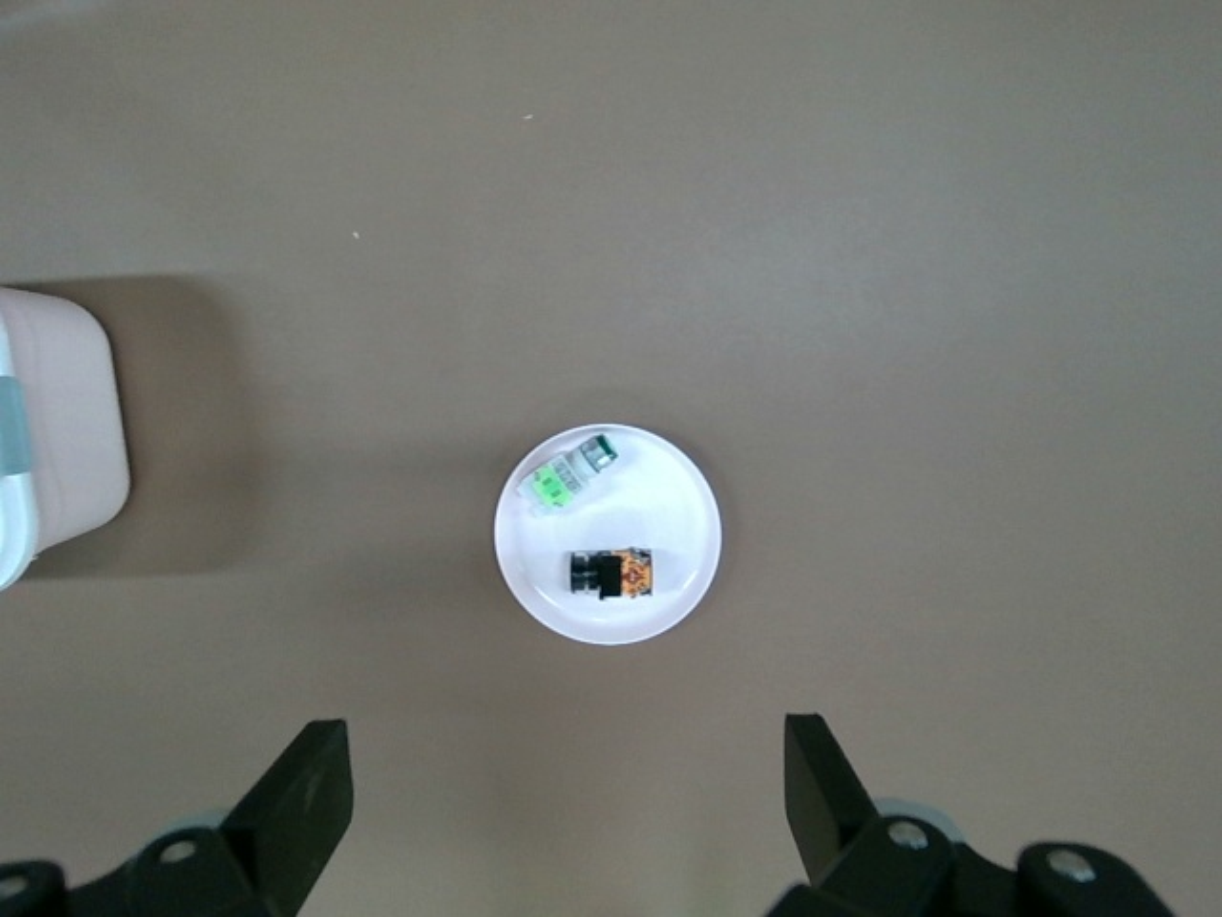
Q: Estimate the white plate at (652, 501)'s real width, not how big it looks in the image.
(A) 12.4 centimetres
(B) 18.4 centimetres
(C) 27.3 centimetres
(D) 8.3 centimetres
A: B
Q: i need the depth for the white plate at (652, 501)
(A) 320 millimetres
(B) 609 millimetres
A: B
